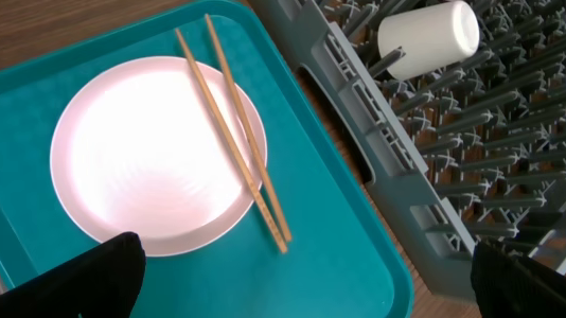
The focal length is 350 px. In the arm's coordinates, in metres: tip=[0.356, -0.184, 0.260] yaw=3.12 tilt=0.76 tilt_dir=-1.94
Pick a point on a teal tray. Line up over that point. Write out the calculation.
Teal tray: at (340, 279)
Where the gripper would land: (225, 227)
Offset right in the image ≈ 0.125 m
Offset up in the image ≈ -0.052 m
Image right, in the arm's axes = (cos(yaw), sin(yaw)) = (cos(3.12), sin(3.12)) = (-1.000, 0.022)
Image up, in the arm's axes = (-sin(yaw), cos(yaw)) = (-0.022, -1.000)
Move = offset right · image right + offset up · image up = 0.125 · (-1.000, 0.022) + (-0.052) · (-0.022, -1.000) = (-0.124, 0.055) m
Target = tip + move = (0.356, -0.184) + (-0.124, 0.055) = (0.232, -0.129) m
Length of the move = √((-0.124)² + 0.055²) = 0.136 m
Lined up before moving (within 0.02 m)? 0.136 ≥ 0.02, so no
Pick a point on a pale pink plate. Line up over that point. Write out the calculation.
Pale pink plate: at (146, 180)
Where the gripper would land: (225, 227)
Offset right in the image ≈ -0.073 m
Offset up in the image ≈ 0.041 m
Image right, in the arm's axes = (cos(yaw), sin(yaw)) = (cos(3.12), sin(3.12)) = (-1.000, 0.022)
Image up, in the arm's axes = (-sin(yaw), cos(yaw)) = (-0.022, -1.000)
Move = offset right · image right + offset up · image up = -0.073 · (-1.000, 0.022) + 0.041 · (-0.022, -1.000) = (0.072, -0.043) m
Target = tip + move = (0.356, -0.184) + (0.072, -0.043) = (0.428, -0.227) m
Length of the move = √(0.072² + (-0.043)²) = 0.084 m
Lined up before moving (within 0.02 m)? 0.084 ≥ 0.02, so no
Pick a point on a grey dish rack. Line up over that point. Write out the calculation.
Grey dish rack: at (500, 140)
Where the gripper would land: (225, 227)
Offset right in the image ≈ 0.329 m
Offset up in the image ≈ 0.107 m
Image right, in the arm's axes = (cos(yaw), sin(yaw)) = (cos(3.12), sin(3.12)) = (-1.000, 0.022)
Image up, in the arm's axes = (-sin(yaw), cos(yaw)) = (-0.022, -1.000)
Move = offset right · image right + offset up · image up = 0.329 · (-1.000, 0.022) + 0.107 · (-0.022, -1.000) = (-0.331, -0.100) m
Target = tip + move = (0.356, -0.184) + (-0.331, -0.100) = (0.025, -0.284) m
Length of the move = √((-0.331)² + (-0.100)²) = 0.346 m
Lined up before moving (within 0.02 m)? 0.346 ≥ 0.02, so no
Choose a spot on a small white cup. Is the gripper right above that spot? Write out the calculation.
Small white cup: at (437, 32)
Where the gripper would land: (225, 227)
Offset right in the image ≈ 0.181 m
Offset up in the image ≈ 0.187 m
Image right, in the arm's axes = (cos(yaw), sin(yaw)) = (cos(3.12), sin(3.12)) = (-1.000, 0.022)
Image up, in the arm's axes = (-sin(yaw), cos(yaw)) = (-0.022, -1.000)
Move = offset right · image right + offset up · image up = 0.181 · (-1.000, 0.022) + 0.187 · (-0.022, -1.000) = (-0.185, -0.183) m
Target = tip + move = (0.356, -0.184) + (-0.185, -0.183) = (0.171, -0.367) m
Length of the move = √((-0.185)² + (-0.183)²) = 0.260 m
Lined up (within 0.02 m)? 0.260 ≥ 0.02, so no
